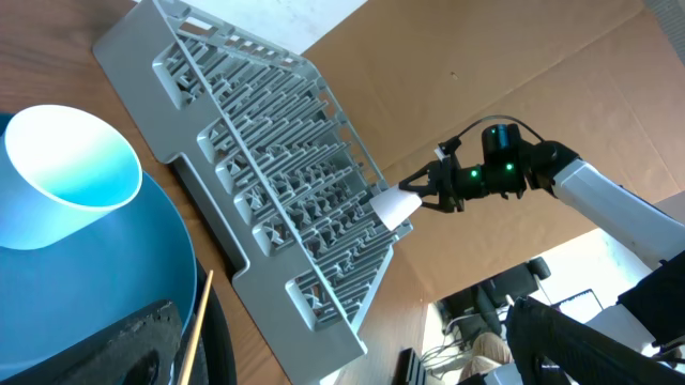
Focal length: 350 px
- Measure the gap from the fingertips to the wooden chopstick at (186,359). Measure in cm. Answer in JSON.
- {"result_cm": 25.3}
- Give me the side offset to the pale blue cup at (70,164), measured from the fingertips. Measure in cm. Answer in JSON. Positive means right.
- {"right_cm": -20.2}
- Does the TCP fall short of the pale blue cup at (70,164) after 9.3 centimeters along its heading? Answer in JSON.
- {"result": true}
